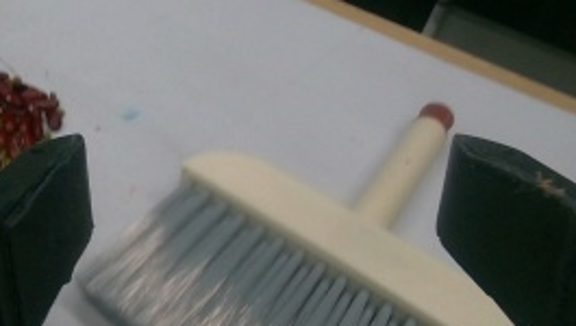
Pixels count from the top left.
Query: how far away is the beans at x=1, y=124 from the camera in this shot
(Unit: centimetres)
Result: ~22.0 cm
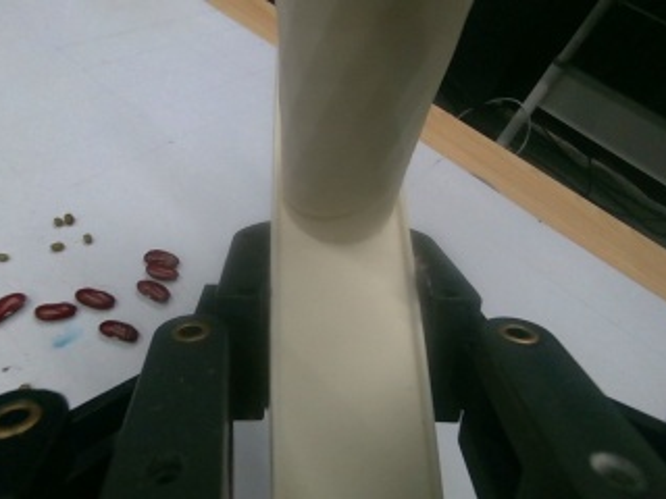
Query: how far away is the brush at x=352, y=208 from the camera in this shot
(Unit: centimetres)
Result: ~9.3 cm
